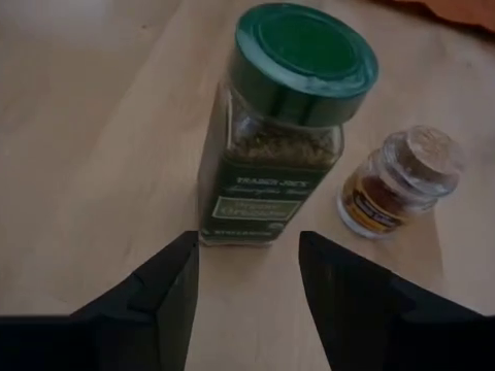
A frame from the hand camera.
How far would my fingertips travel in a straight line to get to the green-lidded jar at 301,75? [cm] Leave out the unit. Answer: 5.5
